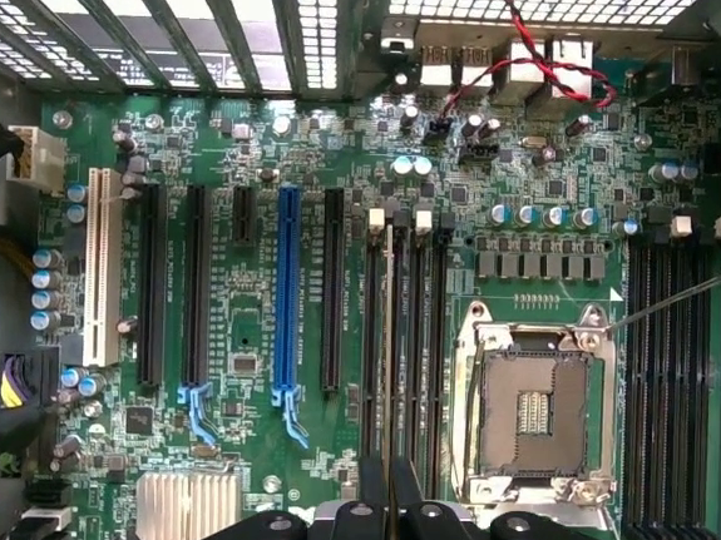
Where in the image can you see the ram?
[390, 357]

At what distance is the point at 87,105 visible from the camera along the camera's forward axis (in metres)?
0.23

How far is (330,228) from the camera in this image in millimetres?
222

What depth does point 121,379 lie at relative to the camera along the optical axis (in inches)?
8.75

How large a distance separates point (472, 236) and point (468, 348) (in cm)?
5.3

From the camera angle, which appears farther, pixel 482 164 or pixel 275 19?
pixel 482 164

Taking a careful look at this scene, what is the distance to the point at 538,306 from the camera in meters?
0.23

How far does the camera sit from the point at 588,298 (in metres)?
0.23

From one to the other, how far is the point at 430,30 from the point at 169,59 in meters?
0.11

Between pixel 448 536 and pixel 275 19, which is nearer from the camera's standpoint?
pixel 448 536

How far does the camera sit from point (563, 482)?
0.752ft

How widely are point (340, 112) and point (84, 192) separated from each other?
12.1 cm

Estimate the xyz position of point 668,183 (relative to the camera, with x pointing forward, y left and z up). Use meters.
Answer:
(0.240, -0.148, 0.042)

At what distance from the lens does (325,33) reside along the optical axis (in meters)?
0.17

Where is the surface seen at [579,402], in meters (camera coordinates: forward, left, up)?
(0.232, -0.103, -0.063)

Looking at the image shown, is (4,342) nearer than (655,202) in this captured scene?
Yes

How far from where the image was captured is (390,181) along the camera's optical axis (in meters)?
0.23

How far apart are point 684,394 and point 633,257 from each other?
0.07 meters

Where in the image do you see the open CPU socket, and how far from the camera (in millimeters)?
(532, 407), 231 millimeters
